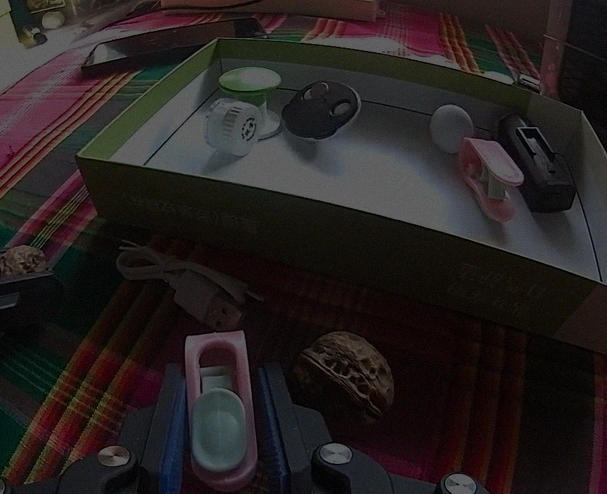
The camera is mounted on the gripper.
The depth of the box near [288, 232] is 14 cm.
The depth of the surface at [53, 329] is 13 cm.
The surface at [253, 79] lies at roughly 20 cm from the camera.
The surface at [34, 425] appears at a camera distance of 11 cm.
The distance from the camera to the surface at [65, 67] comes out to 32 cm.
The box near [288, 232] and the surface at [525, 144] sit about 14 cm from each other.
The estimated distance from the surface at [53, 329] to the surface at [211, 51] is 19 cm.
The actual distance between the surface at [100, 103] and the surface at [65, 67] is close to 12 cm.
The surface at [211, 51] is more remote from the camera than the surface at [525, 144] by 5 cm.
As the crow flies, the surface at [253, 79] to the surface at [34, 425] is 19 cm.
